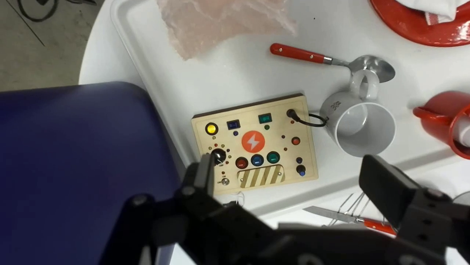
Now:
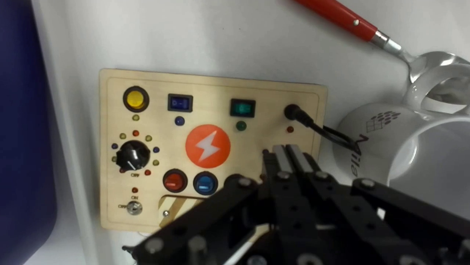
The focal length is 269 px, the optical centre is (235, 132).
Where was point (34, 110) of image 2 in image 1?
[165, 147]
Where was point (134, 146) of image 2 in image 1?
[217, 151]
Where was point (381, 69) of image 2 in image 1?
[334, 74]
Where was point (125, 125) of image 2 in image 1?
[210, 142]
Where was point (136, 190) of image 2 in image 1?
[223, 172]
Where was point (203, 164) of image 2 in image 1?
[253, 151]
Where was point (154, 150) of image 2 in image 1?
[227, 150]
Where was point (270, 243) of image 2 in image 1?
on the gripper
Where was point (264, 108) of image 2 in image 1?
[276, 115]
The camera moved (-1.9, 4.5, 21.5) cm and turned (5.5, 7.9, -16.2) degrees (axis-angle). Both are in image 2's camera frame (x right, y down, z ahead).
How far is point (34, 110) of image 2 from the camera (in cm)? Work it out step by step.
Same point in image 1: (165, 147)
Lens distortion: small
Corrected for the turn = (165, 147) rotated by (-5.5, -7.9, 16.2) degrees = (118, 147)
Disparity in x = 118 - 34 = 84 px
Pixels from centre = 118 - 235 = -117 px
Depth = (focal length · move right - pixels from centre · move ahead) / disparity = (269 · (-1.9) - (-117) · 21.5) / 84 = (-511.1 - (-2515.5)) / 84 = 2004.4 / 84 = 23.9 cm
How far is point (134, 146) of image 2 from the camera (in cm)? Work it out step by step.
Same point in image 1: (217, 151)
Lens distortion: small
Corrected for the turn = (217, 151) rotated by (-5.5, -7.9, 16.2) degrees = (171, 166)
Disparity in x = 171 - 134 = 37 px
Pixels from centre = 171 - 235 = -64 px
Depth = (focal length · move right - pixels from centre · move ahead) / disparity = (269 · (-1.9) - (-64) · 21.5) / 37 = (-511.1 - (-1376)) / 37 = 864.9 / 37 = 23.4 cm
